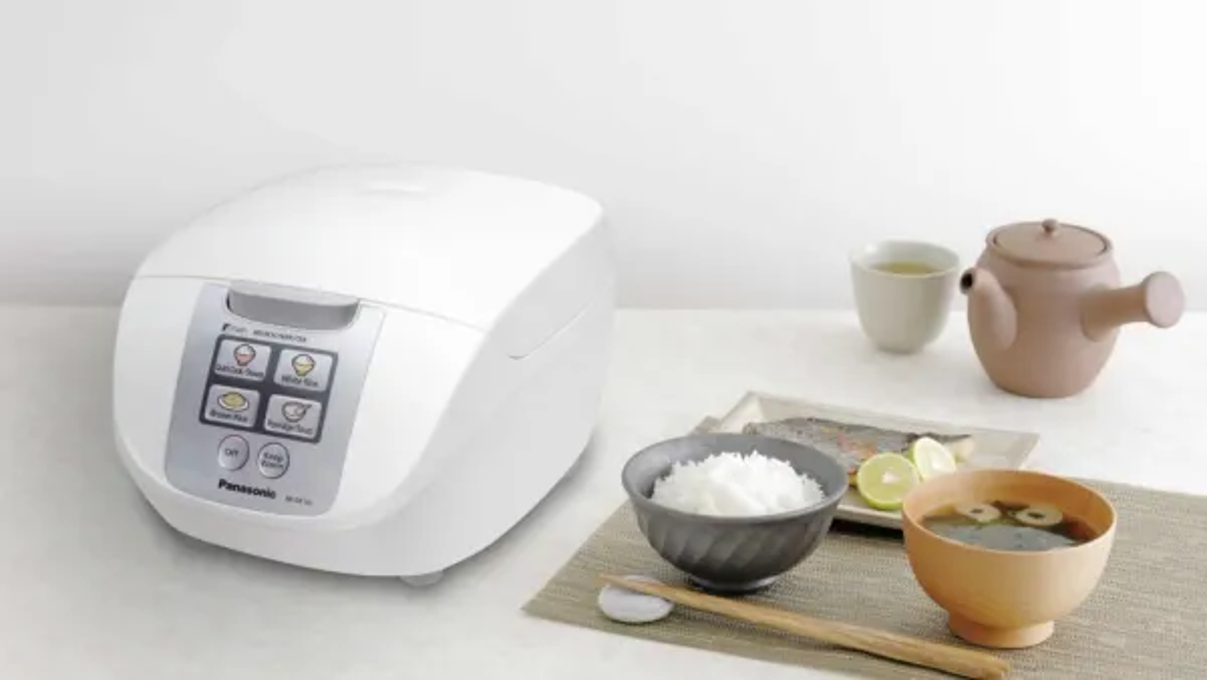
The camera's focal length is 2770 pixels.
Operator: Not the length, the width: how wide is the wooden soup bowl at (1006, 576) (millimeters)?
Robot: Approximately 103 millimeters
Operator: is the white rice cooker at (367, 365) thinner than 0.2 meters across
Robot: No
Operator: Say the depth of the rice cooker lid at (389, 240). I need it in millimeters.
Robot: Approximately 1576 millimeters
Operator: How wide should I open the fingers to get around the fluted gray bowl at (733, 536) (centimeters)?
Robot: Approximately 10.6 centimeters
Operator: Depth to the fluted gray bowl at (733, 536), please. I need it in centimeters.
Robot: Approximately 147.6 centimeters
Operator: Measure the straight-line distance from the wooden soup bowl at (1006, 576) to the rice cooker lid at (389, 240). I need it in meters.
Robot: Approximately 0.407 meters
